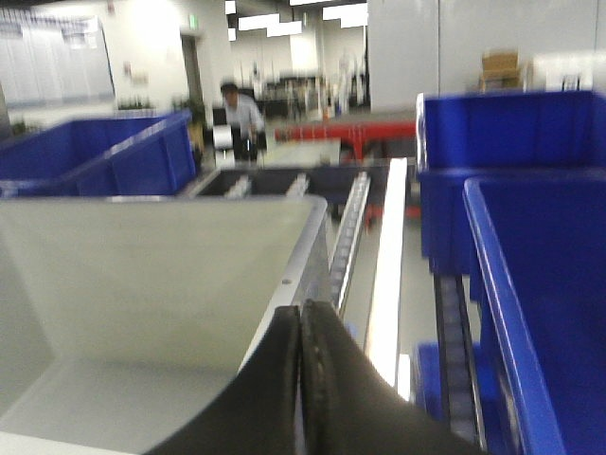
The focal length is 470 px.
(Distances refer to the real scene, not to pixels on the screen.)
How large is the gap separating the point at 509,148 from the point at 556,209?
423 mm

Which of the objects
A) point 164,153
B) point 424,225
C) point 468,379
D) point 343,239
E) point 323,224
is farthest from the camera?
point 164,153

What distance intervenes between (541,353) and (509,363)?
0.277 meters

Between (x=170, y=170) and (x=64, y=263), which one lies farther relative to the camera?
(x=170, y=170)

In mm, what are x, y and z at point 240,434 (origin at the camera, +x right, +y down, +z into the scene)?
(-9, 31, 65)

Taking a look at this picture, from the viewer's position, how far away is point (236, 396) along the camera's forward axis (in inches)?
3.01

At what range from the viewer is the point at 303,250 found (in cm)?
34.5

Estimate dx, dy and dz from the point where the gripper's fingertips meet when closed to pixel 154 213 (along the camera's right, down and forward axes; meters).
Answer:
(-0.149, -0.028, 0.351)

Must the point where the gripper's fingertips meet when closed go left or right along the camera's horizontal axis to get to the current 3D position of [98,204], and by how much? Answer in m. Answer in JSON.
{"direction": "left", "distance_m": 0.211}

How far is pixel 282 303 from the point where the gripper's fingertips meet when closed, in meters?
0.169

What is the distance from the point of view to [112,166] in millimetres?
887

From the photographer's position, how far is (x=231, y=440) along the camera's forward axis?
0.063 meters

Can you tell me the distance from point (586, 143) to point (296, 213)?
73.2 centimetres

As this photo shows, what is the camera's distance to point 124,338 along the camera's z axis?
561 mm

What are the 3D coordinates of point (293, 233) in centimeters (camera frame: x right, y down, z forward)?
(-1.0, 2.0, 44.1)

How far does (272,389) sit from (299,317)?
0.031m

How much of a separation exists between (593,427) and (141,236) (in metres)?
0.470

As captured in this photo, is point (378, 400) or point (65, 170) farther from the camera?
point (65, 170)

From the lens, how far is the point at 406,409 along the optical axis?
0.073 metres

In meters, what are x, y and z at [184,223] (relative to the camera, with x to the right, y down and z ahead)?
(-0.119, 0.011, 0.467)

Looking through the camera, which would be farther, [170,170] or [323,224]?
[170,170]

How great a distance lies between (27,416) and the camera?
0.504m

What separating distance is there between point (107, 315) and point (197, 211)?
0.645 feet

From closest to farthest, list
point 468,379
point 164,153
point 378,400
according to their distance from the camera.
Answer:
point 378,400 < point 468,379 < point 164,153

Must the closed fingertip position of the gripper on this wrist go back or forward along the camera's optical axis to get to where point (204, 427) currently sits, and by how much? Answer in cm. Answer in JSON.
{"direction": "back", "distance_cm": 5.3}

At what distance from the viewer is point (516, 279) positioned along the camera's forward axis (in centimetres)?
60.0

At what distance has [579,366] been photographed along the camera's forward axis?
50.8 cm
